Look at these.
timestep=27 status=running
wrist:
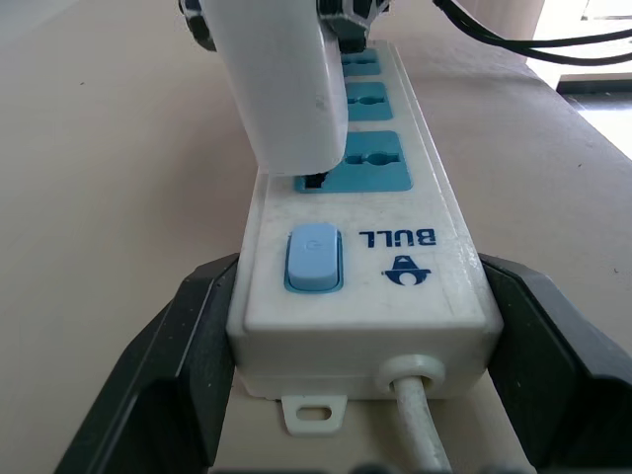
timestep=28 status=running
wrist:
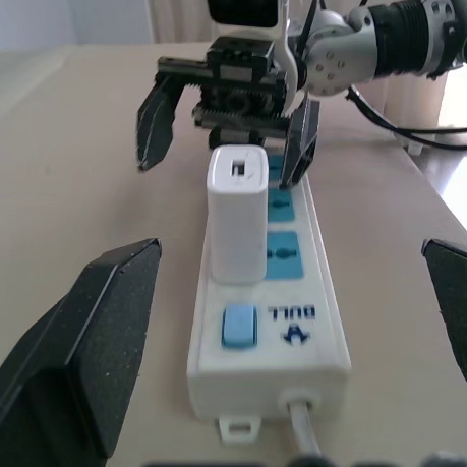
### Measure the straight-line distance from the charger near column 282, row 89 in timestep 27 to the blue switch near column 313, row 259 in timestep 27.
roughly 3.7 cm

